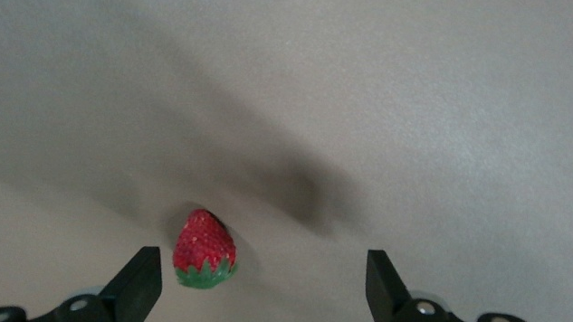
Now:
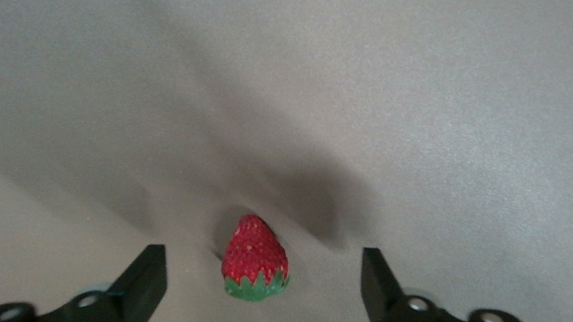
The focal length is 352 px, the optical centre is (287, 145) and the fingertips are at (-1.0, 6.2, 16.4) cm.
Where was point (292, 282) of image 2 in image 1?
[243, 268]
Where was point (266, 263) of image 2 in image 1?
[211, 252]
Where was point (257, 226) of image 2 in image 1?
[204, 219]
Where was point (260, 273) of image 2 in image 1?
[205, 261]
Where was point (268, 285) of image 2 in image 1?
[214, 272]
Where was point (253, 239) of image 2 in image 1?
[199, 231]
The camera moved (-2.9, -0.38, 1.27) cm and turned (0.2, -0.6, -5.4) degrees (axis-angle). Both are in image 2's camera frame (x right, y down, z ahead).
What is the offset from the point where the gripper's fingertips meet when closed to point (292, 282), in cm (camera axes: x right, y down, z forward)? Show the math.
Match in image 1: (243, 268)
Lens distortion: small
With the camera's turn undone = (243, 268) rotated by (-0.2, 0.6, 5.4) degrees = (235, 265)
Disparity in x = 235 - 292 = -57 px
Pixels from centre = 235 - 287 = -52 px
Depth = (focal length * move right - pixels from centre * move ahead) / disparity = (352 * (-2.9) - (-52) * 1.27) / (-57) = (-1020.8 - (-66.04)) / (-57) = -954.76 / (-57) = 16.8 cm
Right of the camera = (x - centre x) * depth / focal length = (292 - 287) * 16.8 / 352 = 0.2 cm
Down from the camera = (y - centre y) * depth / focal length = (282 - 145) * 16.8 / 352 = 6.5 cm
Offset = (right, down, depth) - fingertips = (0.2, 6.5, 16.8) - (-1.0, 6.2, 16.4) = (1.2, 0.3, 0.4) cm
If I closed now, would that point be between the fingertips? yes
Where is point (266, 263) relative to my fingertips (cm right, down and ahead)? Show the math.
Match in image 1: (211, 252)
Lens distortion: small
With the camera's turn undone = (211, 252) rotated by (-0.2, 0.6, 5.4) degrees = (205, 246)
Disparity in x = 205 - 266 = -61 px
Pixels from centre = 205 - 287 = -82 px
Depth = (focal length * move right - pixels from centre * move ahead) / disparity = (352 * (-2.9) - (-82) * 1.27) / (-61) = (-1020.8 - (-104.14)) / (-61) = -916.66 / (-61) = 15.0 cm
Right of the camera = (x - centre x) * depth / focal length = (266 - 287) * 15.0 / 352 = -0.9 cm
Down from the camera = (y - centre y) * depth / focal length = (263 - 145) * 15.0 / 352 = 5.0 cm
Offset = (right, down, depth) - fingertips = (-0.9, 5.0, 15.0) - (-1.0, 6.2, 16.4) = (0.1, -1.2, -1.4) cm
If I closed now, would that point be between the fingertips? maybe
